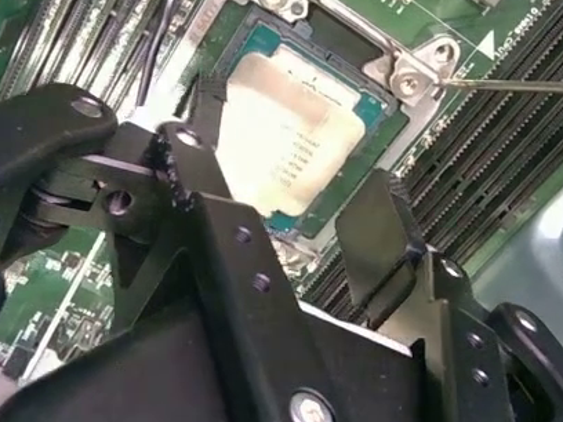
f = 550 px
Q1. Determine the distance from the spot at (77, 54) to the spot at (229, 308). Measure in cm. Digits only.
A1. 11.1

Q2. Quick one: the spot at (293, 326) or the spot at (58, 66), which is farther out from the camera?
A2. spot at (58, 66)

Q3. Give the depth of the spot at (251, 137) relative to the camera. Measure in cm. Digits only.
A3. 16.2

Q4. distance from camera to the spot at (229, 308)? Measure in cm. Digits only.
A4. 7.4

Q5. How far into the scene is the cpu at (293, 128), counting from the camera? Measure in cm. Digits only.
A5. 16.2

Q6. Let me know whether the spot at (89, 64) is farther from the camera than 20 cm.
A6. no

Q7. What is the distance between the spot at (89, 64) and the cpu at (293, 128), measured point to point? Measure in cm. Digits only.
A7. 6.3

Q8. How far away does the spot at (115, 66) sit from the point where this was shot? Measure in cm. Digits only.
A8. 15.6

